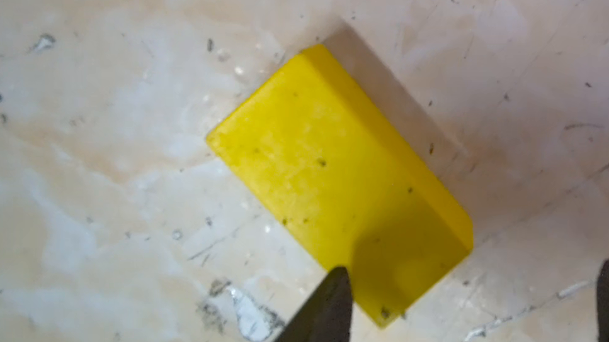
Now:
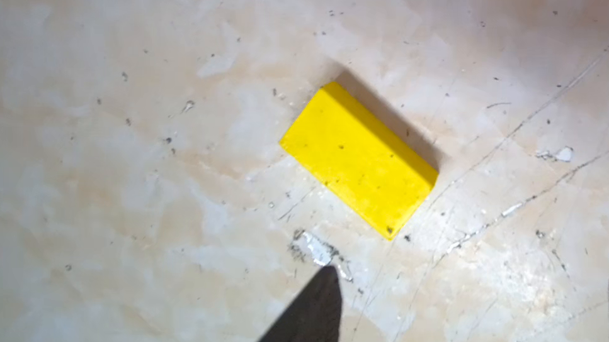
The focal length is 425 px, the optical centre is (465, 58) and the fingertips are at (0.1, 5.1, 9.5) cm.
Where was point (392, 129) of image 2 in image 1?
[409, 142]
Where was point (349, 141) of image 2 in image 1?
[338, 156]
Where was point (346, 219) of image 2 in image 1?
[305, 273]
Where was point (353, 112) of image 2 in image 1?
[353, 106]
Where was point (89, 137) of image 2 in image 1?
out of view
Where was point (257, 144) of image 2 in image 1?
[165, 130]
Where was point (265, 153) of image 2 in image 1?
[178, 146]
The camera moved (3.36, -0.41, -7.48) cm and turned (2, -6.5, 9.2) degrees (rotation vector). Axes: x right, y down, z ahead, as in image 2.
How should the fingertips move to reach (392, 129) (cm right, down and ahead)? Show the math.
In image 1: (409, 142)
Lens distortion: small
With the camera's turn undone = (409, 142) rotated by (-2, 6.5, -9.2) degrees = (472, 161)
Disparity in x = 472 - 392 = 80 px
Pixels from centre = 472 - 465 = 7 px
Depth = (focal length * move right - pixels from centre * move ahead) / disparity = (425 * 3.36 - 7 * (-7.48)) / 80 = (1428 - (-52.36)) / 80 = 1480.36 / 80 = 18.5 cm
Right of the camera: about -3.2 cm
Down from the camera: about 2.9 cm
From the fingertips = (right, down, depth) - fingertips = (-3.2, 2.9, 18.5) - (0.1, 5.1, 9.5) = (-3.3, -2.2, 9.0) cm
Between the fingers? no
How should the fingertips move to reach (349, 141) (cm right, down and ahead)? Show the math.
In image 1: (338, 156)
Lens distortion: small
With the camera's turn undone = (338, 156) rotated by (-2, 6.5, -9.2) degrees = (406, 184)
Disparity in x = 406 - 349 = 57 px
Pixels from centre = 406 - 465 = -59 px
Depth = (focal length * move right - pixels from centre * move ahead) / disparity = (425 * 3.36 - (-59) * (-7.48)) / 57 = (1428 - 441.32) / 57 = 986.68 / 57 = 17.3 cm
Right of the camera: about -4.8 cm
Down from the camera: about 3.2 cm
From the fingertips = (right, down, depth) - fingertips = (-4.8, 3.2, 17.3) - (0.1, 5.1, 9.5) = (-4.9, -1.9, 7.8) cm
Between the fingers? no
